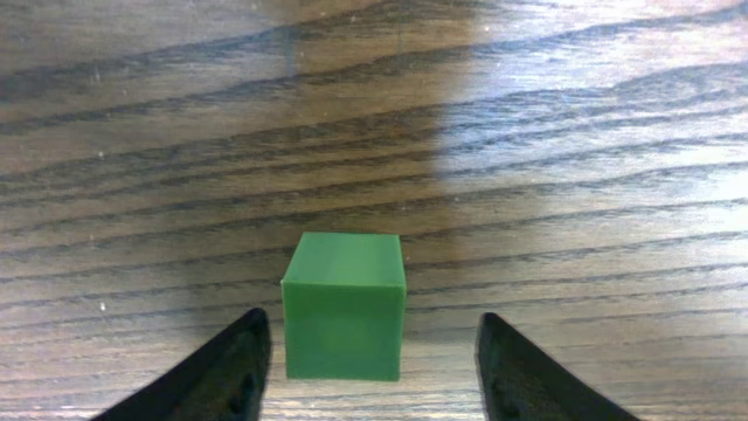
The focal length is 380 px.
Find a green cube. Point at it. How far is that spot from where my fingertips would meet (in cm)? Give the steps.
Where the fingertips would meet: at (373, 332), depth ≈ 9.9 cm
Green cube: at (344, 281), depth ≈ 8.0 cm
Forward = object depth - fingertip depth = 8.0 - 9.9 = -1.9 cm
Right of the fingertips ≈ -0.6 cm
Down from the fingertips ≈ -1.7 cm
Straight-line distance = √(forward² + right² + down²) = √((-1.9)² + (-0.6)² + (-1.7)²) = 2.6 cm
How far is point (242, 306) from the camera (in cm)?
11.1
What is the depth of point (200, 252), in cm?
10.5
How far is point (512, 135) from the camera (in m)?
0.095
